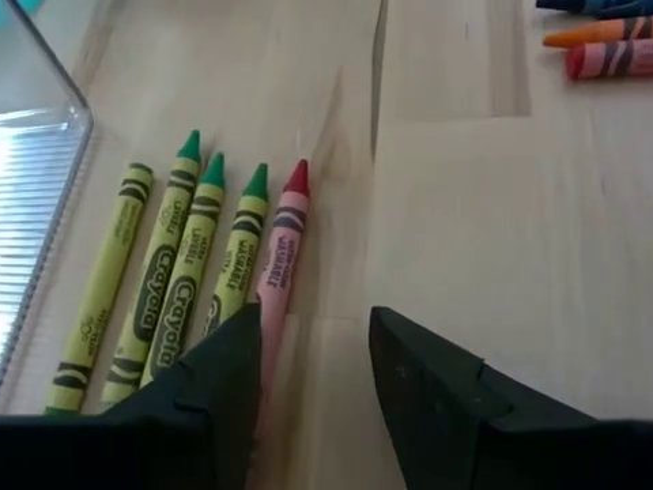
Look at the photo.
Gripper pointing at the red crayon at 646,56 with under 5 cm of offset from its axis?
No
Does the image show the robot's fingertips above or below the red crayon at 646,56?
The robot's fingertips appear below the red crayon at 646,56 in the image.
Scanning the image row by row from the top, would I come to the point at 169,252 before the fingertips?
Yes.
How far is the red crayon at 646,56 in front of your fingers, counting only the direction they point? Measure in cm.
Measured along the approach axis, the fingertips are short of the red crayon at 646,56 by 3.2 cm.
